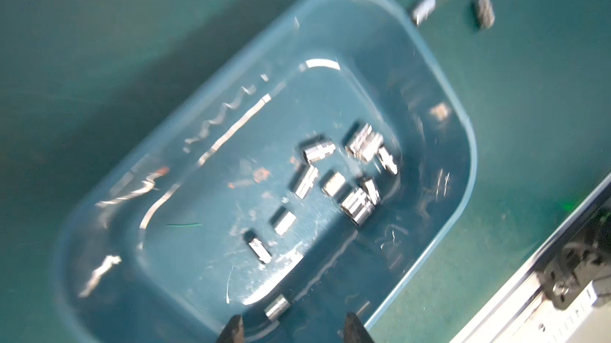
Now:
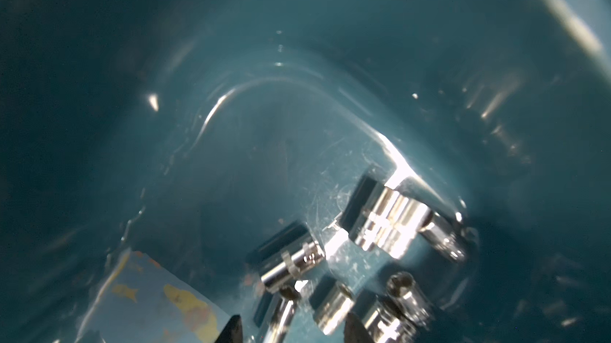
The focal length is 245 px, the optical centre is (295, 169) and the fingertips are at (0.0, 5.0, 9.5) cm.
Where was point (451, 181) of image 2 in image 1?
[394, 130]
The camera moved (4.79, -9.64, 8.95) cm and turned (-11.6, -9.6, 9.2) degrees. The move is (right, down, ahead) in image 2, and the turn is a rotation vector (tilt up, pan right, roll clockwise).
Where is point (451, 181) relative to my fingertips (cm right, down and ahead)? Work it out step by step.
Same point in image 1: (394, 130)
Lens distortion: small
Without the rotation = (394, 130) rotated by (11.6, 9.6, -9.2) degrees = (441, 49)
Shift in y = 49 − 181 = -132 px
Pixels from centre = 49 − 169 = -120 px
Depth = (focal length × move down − pixels from centre × move ahead) ÷ shift = (245 × (-9.64) − (-120) × 8.95) ÷ (-132) = (-2361.8 − (-1074)) ÷ (-132) = -1287.8 ÷ (-132) = 9.8 cm
Right of the camera = (x − centre x) × depth ÷ focal length = (451 − 295) × 9.8 ÷ 245 = 6.2 cm
Down from the camera = (y − centre y) × depth ÷ focal length = (181 − 169) × 9.8 ÷ 245 = 0.5 cm
Offset = (right, down, depth) − fingertips = (6.2, 0.5, 9.8) − (0.0, 5.0, 9.5) = (6.2, -4.5, 0.3) cm
If I closed now, would that point be between the fingertips? no
